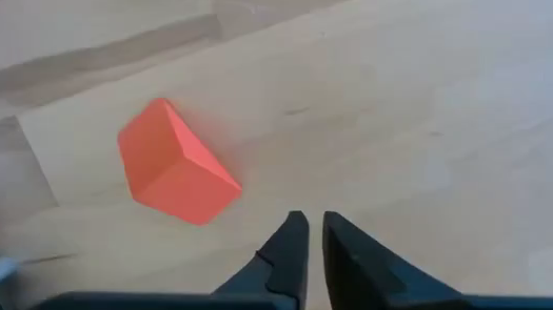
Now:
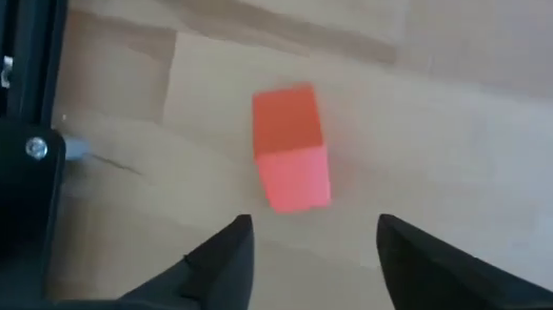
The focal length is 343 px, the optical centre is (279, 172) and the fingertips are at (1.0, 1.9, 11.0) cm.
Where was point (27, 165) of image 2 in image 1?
out of view
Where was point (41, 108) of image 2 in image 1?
out of view
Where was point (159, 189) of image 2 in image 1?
[95, 259]
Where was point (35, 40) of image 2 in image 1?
out of view
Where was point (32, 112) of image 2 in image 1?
out of view
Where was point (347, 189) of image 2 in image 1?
[249, 172]
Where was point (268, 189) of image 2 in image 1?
[174, 213]
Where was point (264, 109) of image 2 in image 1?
[130, 144]
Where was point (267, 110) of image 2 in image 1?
[132, 144]
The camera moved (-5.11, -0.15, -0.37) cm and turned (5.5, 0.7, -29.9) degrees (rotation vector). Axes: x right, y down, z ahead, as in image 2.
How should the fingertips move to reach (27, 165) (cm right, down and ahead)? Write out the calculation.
Same point in image 1: out of view, so can't triangulate
Depth ≈ 16.0 cm
Right of the camera = (x - centre x) * depth / focal length = (27 - 279) * 16.0 / 343 = -11.8 cm
Down from the camera = (y - centre y) * depth / focal length = (165 - 172) * 16.0 / 343 = -0.3 cm
From the fingertips = (right, down, depth) - fingertips = (-11.8, -0.3, 16.0) - (1.0, 1.9, 11.0) = (-12.8, -2.2, 5.0) cm
Would closing now pinch that exact spot? no
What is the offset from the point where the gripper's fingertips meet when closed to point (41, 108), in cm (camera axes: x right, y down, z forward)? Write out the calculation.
Same point in image 1: out of view, so can't triangulate
Depth ≈ 17.0 cm
Right of the camera = (x - centre x) * depth / focal length = (41 - 279) * 17.0 / 343 = -11.8 cm
Down from the camera = (y - centre y) * depth / focal length = (108 - 172) * 17.0 / 343 = -3.2 cm
From the fingertips = (right, down, depth) - fingertips = (-11.8, -3.2, 17.0) - (1.0, 1.9, 11.0) = (-12.8, -5.1, 6.0) cm
Would closing now pinch that exact spot? no
